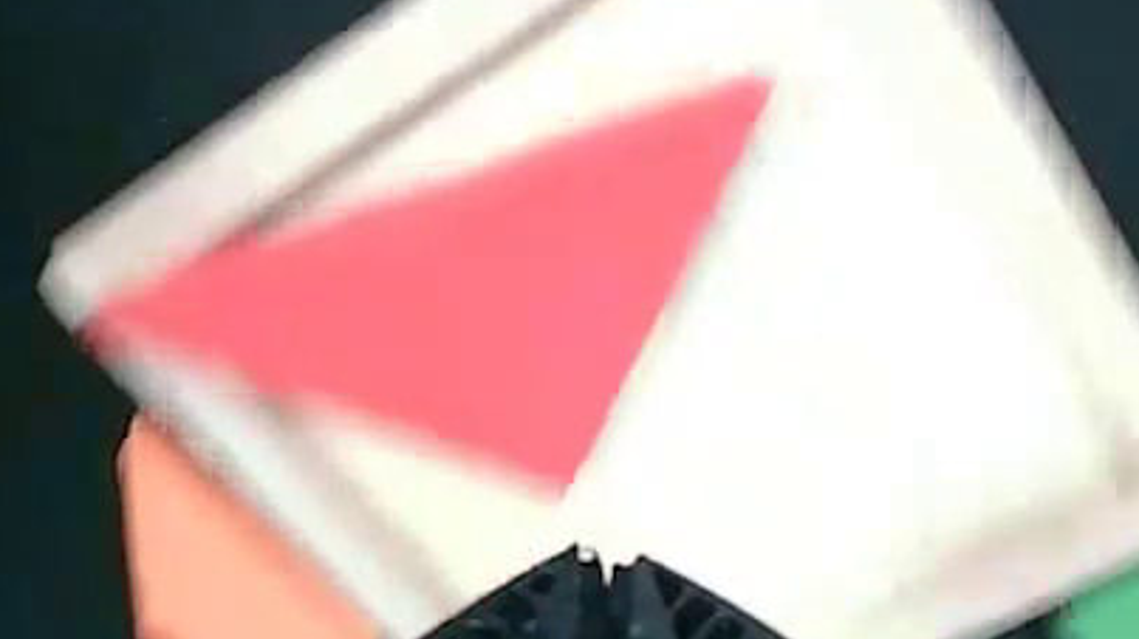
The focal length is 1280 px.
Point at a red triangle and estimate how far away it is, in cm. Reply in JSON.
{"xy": [479, 309], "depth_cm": 17.7}
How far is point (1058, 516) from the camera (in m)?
0.191
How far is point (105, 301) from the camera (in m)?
0.176
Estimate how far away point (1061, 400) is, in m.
0.186
